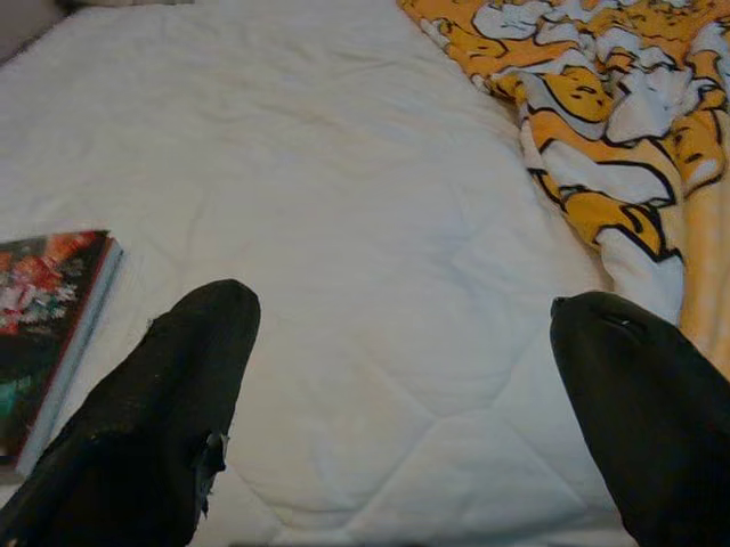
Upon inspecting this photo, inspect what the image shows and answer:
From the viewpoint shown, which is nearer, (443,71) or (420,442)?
(420,442)

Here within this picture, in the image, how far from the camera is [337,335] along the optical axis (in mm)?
331

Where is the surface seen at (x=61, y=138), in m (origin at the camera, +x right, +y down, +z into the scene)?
(-0.373, -0.168, 0.558)

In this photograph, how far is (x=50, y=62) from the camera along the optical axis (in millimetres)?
762

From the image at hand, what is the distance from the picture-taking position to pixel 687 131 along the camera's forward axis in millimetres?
397

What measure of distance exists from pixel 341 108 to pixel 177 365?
0.547 metres

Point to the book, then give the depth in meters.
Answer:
(46,331), 0.328 meters

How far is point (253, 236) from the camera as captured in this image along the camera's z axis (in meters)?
0.410

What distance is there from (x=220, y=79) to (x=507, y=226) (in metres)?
0.484

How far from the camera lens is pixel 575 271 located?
353 mm

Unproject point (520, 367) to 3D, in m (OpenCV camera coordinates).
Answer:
(0.101, 0.061, 0.308)

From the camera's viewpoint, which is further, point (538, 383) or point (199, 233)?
point (199, 233)

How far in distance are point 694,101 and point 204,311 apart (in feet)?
1.701

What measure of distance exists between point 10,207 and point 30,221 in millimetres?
39

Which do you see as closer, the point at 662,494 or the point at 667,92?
the point at 662,494

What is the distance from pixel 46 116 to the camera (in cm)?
60.4

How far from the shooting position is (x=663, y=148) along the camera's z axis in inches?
15.03

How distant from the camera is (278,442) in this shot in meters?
0.289
